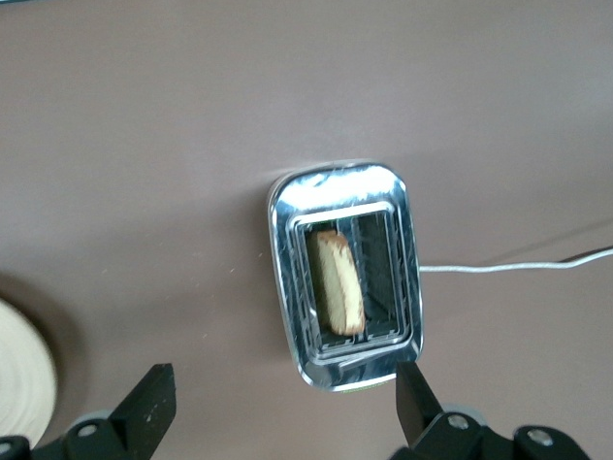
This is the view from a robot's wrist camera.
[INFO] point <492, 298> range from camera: 0.626 m
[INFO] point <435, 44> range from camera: 0.566 m
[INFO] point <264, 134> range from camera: 0.549 m
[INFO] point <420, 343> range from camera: 0.424 m
